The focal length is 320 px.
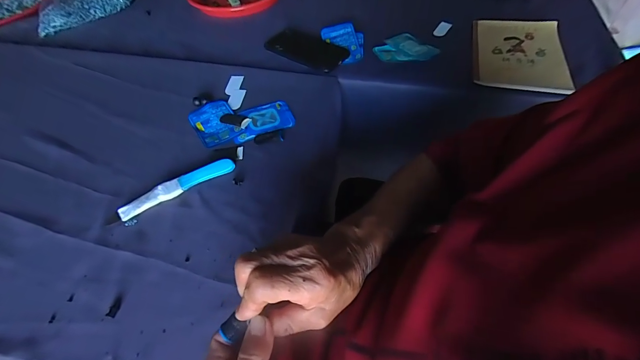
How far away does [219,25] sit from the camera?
2.351ft

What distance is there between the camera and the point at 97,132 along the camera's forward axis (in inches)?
19.65

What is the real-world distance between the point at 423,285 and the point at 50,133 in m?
0.589

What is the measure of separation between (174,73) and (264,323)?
51.4 cm

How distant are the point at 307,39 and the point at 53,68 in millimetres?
492

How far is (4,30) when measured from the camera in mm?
738

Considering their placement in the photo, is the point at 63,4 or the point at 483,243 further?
the point at 63,4

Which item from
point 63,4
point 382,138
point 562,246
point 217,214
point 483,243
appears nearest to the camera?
point 562,246

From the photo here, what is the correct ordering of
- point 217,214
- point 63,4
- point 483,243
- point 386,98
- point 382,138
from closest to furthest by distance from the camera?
point 483,243 → point 217,214 → point 386,98 → point 382,138 → point 63,4

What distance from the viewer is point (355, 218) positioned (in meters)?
0.311

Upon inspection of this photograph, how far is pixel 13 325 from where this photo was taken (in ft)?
1.065

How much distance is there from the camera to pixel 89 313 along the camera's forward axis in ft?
1.067

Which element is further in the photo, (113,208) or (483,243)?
(113,208)

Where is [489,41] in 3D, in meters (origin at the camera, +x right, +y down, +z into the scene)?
(0.315, -0.257, 0.590)

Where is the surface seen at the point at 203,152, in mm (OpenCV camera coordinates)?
(-165, -39, 452)

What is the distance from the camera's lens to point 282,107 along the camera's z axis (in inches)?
19.87

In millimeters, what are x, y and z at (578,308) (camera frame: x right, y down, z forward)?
(115, 57, 141)

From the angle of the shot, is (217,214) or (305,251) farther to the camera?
(217,214)

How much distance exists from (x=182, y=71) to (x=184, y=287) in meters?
0.407

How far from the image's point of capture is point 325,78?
1.817 feet

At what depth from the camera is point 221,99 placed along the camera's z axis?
52.4 cm

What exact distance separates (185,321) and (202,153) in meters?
0.226

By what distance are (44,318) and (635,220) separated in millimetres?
484
